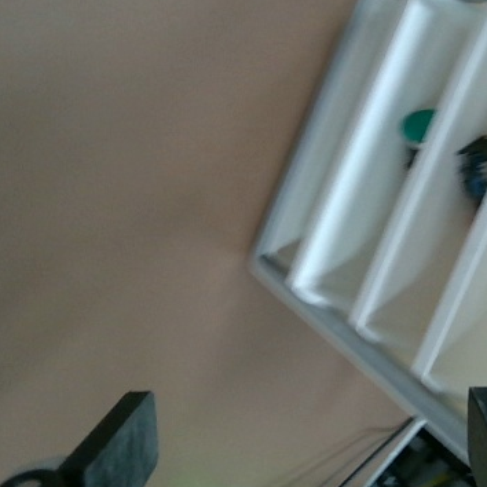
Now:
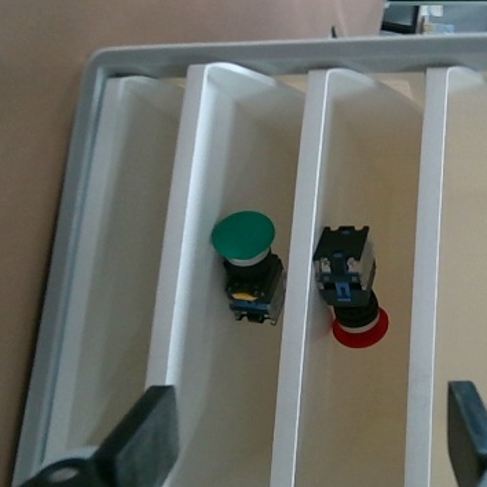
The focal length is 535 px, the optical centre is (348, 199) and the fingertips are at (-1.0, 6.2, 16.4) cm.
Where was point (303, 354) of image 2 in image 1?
[414, 207]
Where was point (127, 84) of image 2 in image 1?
[378, 2]
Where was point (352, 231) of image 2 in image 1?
out of view
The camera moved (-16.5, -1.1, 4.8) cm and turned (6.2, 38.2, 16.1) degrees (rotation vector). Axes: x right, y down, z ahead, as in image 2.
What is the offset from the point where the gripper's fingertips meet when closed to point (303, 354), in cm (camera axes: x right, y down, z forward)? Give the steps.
Same point in image 1: (414, 207)
Lens distortion: small
Corrected for the turn = (414, 207) rotated by (-6.2, -38.2, -16.1) degrees = (38, 308)
Parallax in x = 38 - 303 = -265 px
Pixels from centre = 38 - 348 = -310 px
Depth = (focal length * move right - pixels from centre * move ahead) / parallax = (535 * (-16.5) - (-310) * 4.8) / (-265) = (-8827.5 - (-1488)) / (-265) = -7339.5 / (-265) = 27.7 cm
Right of the camera = (x - centre x) * depth / focal length = (303 - 348) * 27.7 / 535 = -2.3 cm
Down from the camera = (y - centre y) * depth / focal length = (354 - 199) * 27.7 / 535 = 8.0 cm
From the fingertips = (right, down, depth) - fingertips = (-2.3, 8.0, 27.7) - (-1.0, 6.2, 16.4) = (-1.3, 1.8, 11.3) cm
Would the fingertips close on that exact spot? no
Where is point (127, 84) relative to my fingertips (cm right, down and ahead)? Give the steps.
Same point in image 1: (378, 2)
Lens distortion: small
Corrected for the turn = (378, 2) rotated by (-6.2, -38.2, -16.1) degrees = (-82, 84)
Parallax in x = -82 - 127 = -209 px
Pixels from centre = -82 - 348 = -430 px
Depth = (focal length * move right - pixels from centre * move ahead) / parallax = (535 * (-16.5) - (-430) * 4.8) / (-209) = (-8827.5 - (-2064)) / (-209) = -6763.5 / (-209) = 32.4 cm
Right of the camera = (x - centre x) * depth / focal length = (127 - 348) * 32.4 / 535 = -13.4 cm
Down from the camera = (y - centre y) * depth / focal length = (84 - 199) * 32.4 / 535 = -7.0 cm
From the fingertips = (right, down, depth) - fingertips = (-13.4, -7.0, 32.4) - (-1.0, 6.2, 16.4) = (-12.4, -13.2, 16.0) cm
Would the fingertips close on that exact spot? no
